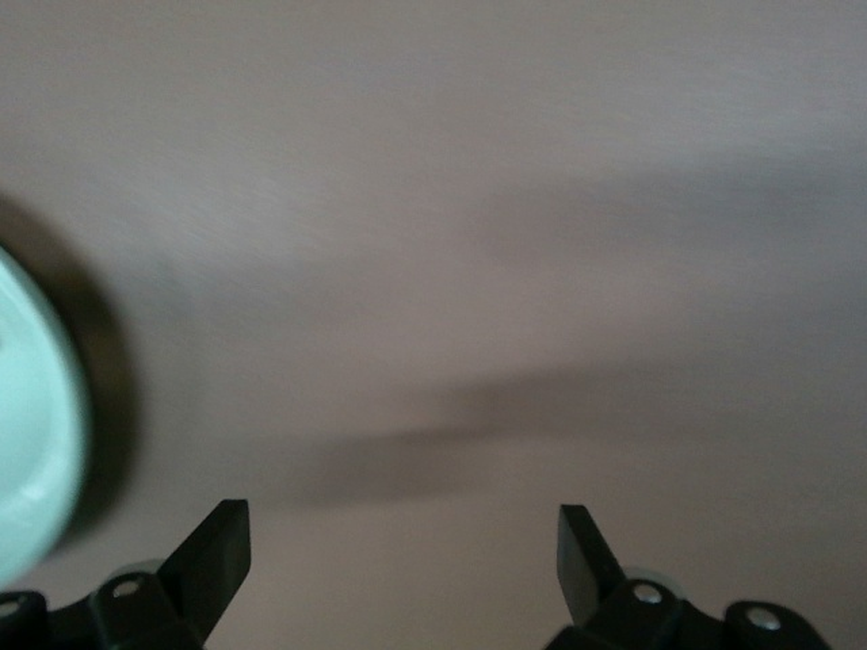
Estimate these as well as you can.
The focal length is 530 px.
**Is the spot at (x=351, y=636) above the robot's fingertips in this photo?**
No.

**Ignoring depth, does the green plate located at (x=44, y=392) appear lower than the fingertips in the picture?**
No.

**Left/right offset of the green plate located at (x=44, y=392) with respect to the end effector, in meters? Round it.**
0.17 m to the left or so.

